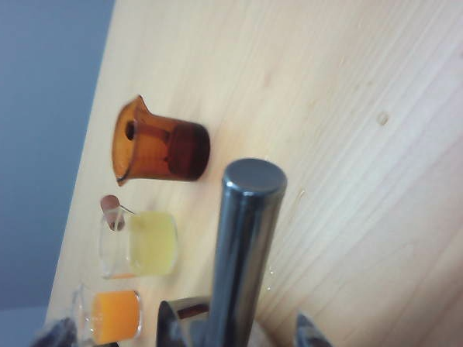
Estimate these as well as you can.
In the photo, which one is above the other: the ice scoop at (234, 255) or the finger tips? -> the ice scoop at (234, 255)
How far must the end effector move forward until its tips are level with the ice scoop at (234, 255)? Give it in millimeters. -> 18 mm
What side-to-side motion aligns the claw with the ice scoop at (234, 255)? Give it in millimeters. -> right 13 mm
